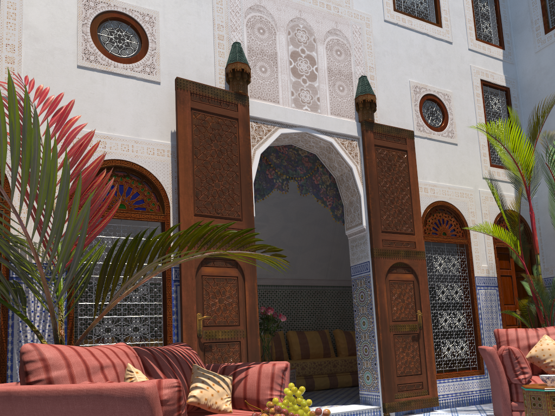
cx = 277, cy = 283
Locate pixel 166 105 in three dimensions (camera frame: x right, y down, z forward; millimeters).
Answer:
(-793, -1265, 3380)

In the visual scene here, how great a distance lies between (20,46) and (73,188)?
1.48 m

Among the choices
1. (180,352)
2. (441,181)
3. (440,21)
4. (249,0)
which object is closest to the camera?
(180,352)

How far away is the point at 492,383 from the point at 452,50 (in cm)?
344

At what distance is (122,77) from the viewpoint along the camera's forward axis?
10.7ft

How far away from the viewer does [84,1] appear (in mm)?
3210

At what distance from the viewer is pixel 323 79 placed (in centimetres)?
406

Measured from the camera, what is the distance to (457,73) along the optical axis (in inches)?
192

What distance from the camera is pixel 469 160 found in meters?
4.78

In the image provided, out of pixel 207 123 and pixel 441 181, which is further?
pixel 441 181

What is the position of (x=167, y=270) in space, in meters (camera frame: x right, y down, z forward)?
(-0.74, -0.08, 3.22)

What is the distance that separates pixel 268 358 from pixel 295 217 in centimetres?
258

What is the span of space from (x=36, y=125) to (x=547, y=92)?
5.21 metres

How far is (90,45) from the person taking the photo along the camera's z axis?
3.19 meters

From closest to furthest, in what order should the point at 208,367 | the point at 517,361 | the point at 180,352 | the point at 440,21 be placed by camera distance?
the point at 180,352 → the point at 208,367 → the point at 517,361 → the point at 440,21

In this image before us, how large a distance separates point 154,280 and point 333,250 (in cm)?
255

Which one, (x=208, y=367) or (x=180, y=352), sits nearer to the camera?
(x=180, y=352)

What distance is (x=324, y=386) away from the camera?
217 inches

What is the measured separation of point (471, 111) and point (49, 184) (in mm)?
4427

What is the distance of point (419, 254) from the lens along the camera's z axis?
419cm

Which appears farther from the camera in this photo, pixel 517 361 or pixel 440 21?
pixel 440 21

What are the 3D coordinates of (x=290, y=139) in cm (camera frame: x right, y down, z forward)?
(11, -121, 399)

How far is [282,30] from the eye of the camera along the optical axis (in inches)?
155
